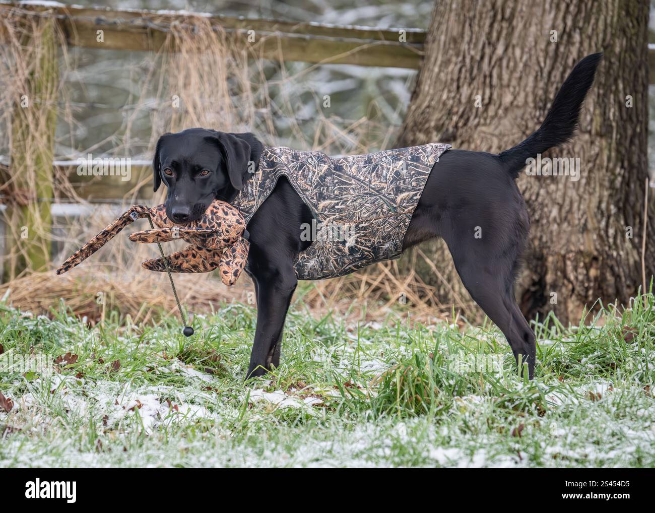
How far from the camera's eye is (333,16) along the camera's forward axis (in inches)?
348

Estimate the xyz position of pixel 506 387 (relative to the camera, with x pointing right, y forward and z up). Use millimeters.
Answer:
(674, 2344, -494)

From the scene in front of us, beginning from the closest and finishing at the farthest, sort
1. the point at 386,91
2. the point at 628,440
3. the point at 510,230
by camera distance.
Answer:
1. the point at 628,440
2. the point at 510,230
3. the point at 386,91

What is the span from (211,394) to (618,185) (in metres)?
3.02

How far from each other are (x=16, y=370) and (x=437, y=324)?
2.27 m

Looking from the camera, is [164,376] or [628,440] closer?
[628,440]

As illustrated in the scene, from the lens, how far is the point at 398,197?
2723 mm

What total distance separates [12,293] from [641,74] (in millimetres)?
4461

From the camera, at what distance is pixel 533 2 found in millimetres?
4098

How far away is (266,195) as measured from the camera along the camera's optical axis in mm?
2752

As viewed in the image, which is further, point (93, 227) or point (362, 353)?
point (93, 227)

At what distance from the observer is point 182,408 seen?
2.45 metres

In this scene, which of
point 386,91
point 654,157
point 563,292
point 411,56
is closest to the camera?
point 563,292

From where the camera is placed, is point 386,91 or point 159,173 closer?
point 159,173

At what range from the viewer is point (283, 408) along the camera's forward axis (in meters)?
2.35

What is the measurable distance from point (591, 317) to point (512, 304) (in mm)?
1667

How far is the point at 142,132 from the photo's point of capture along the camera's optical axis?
858 cm

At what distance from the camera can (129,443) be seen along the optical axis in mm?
2055

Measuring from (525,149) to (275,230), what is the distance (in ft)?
3.81

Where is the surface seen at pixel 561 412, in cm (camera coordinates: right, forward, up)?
(83, 220, -55)

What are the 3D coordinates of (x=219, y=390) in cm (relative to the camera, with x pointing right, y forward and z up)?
(-46, 264, -57)

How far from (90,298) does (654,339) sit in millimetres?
3326

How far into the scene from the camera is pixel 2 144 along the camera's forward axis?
4578 millimetres
